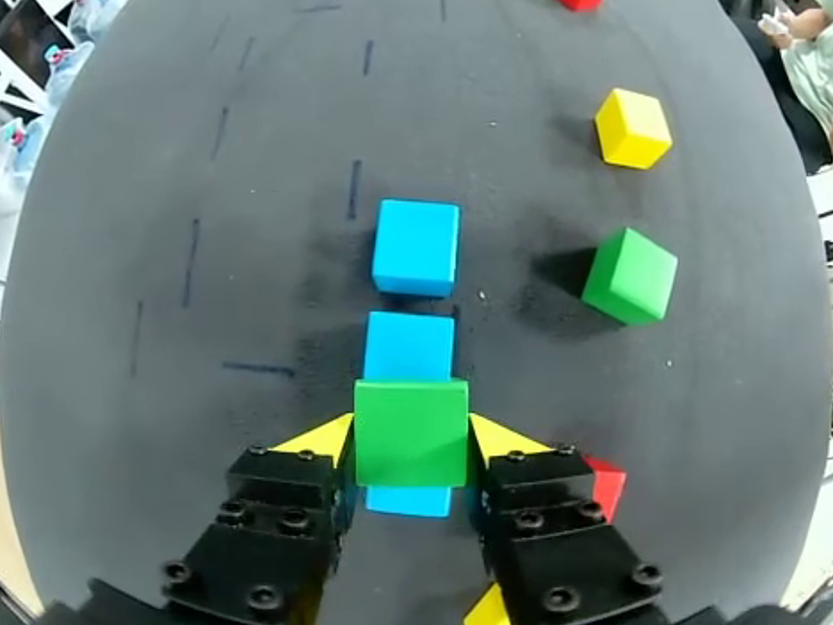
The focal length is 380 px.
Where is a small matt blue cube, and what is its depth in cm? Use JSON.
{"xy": [415, 255], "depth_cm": 13.6}
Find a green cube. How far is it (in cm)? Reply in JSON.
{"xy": [412, 424], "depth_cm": 9.4}
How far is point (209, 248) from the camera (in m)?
0.17
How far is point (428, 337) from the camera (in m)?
0.13
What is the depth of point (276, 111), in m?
0.19
